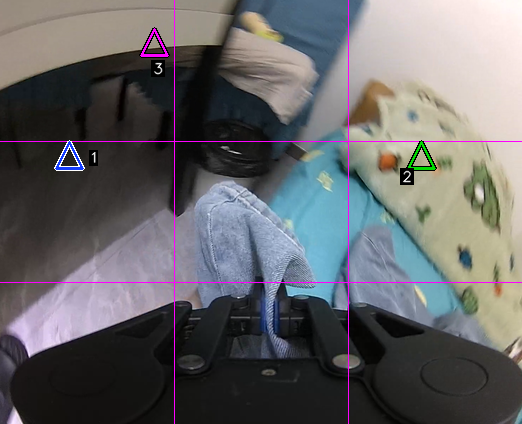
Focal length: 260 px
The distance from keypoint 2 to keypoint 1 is 1141 mm.
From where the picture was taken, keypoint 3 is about 321 mm away.
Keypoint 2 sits 512 mm from the camera.
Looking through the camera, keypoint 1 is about 794 mm away.
